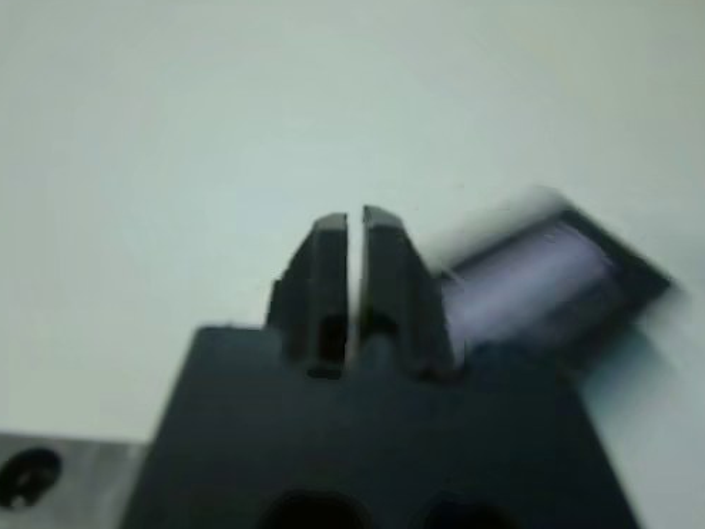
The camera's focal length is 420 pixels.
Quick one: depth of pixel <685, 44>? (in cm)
34.0 cm

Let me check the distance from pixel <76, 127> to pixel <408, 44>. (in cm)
22.3 cm

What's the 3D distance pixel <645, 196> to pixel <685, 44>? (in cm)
23.5 cm

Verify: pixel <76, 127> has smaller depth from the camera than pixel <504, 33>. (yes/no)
Yes

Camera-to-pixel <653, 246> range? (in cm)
18.9 cm

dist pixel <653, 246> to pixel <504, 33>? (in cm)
22.3 cm

